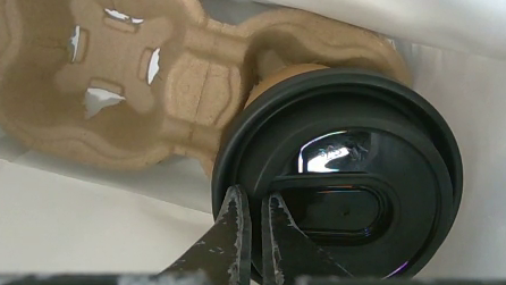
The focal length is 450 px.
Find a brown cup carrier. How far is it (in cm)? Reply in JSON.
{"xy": [92, 27], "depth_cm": 25.3}
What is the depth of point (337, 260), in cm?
15.0
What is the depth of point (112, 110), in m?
0.253
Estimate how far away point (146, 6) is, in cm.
23.6
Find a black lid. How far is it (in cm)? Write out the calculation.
Location: (362, 159)
Edge pixels: (236, 117), (455, 212)
Span in pixels = √((455 - 236)² + (212 - 117)²) = 239 px
Real span ≈ 8.0 cm
Depth = focal length × real span / span in pixels = 450 × 8.0 / 239 = 15.1 cm
